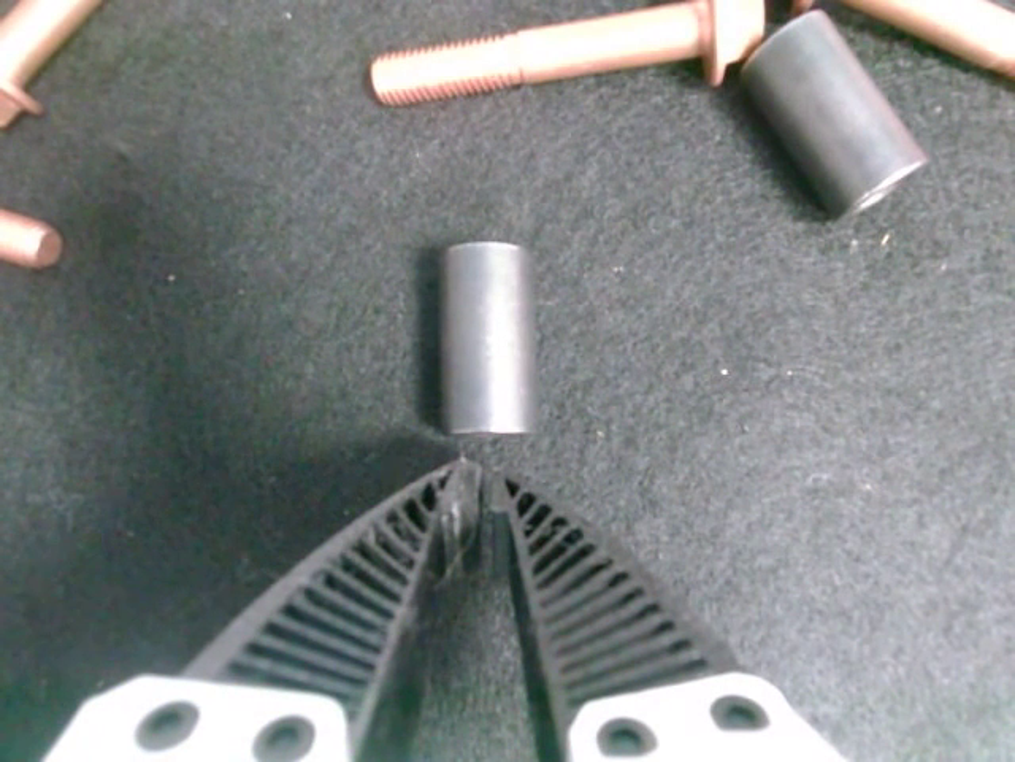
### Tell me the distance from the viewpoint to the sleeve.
In this image, the depth of the sleeve is roughly 133 millimetres.

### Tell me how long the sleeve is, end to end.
Measured along its longest side, the sleeve is about 36 millimetres.

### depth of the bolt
Along the camera's viewing axis, the bolt is 145 millimetres out.

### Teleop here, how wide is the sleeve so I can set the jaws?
The estimated width of the sleeve is 18 millimetres.

